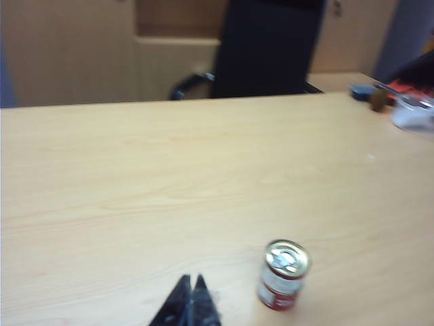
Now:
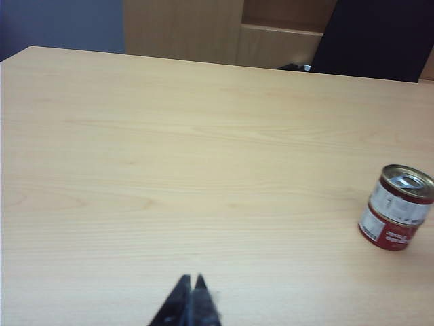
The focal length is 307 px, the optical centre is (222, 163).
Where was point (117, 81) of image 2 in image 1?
[6, 156]
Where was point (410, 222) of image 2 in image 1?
[292, 291]
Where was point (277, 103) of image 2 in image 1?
[180, 151]
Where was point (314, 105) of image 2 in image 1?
[215, 145]
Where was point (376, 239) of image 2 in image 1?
[270, 305]
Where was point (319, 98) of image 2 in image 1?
[219, 135]
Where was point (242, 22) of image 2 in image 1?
[138, 34]
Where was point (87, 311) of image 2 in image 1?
out of view
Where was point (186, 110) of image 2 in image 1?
[90, 183]
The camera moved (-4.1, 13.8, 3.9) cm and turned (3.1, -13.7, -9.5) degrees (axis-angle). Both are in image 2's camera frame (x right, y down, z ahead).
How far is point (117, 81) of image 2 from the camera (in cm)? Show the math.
Match in image 1: (6, 156)
Lens distortion: small
Without the rotation = (6, 156) rotated by (-3.1, 13.7, 9.5) degrees = (104, 147)
Disparity in y = 147 - 81 = 66 px
Pixels from centre = 147 - 163 = -16 px
Depth = (focal length × move down - pixels from centre × move ahead) / disparity = (307 × 13.8 - (-16) × 3.9) / 66 = (4236.6 - (-62.4)) / 66 = 4299 / 66 = 65.1 cm
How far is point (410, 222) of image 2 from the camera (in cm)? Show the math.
Match in image 1: (292, 291)
Lens distortion: small
Without the rotation = (292, 291) rotated by (-3.1, 13.7, 9.5) degrees = (351, 340)
Disparity in y = 340 - 222 = 118 px
Pixels from centre = 340 - 163 = 177 px
Depth = (focal length × move down - pixels from centre × move ahead) / disparity = (307 × 13.8 - 177 × 3.9) / 118 = (4236.6 - 690.3) / 118 = 3546.3 / 118 = 30.1 cm
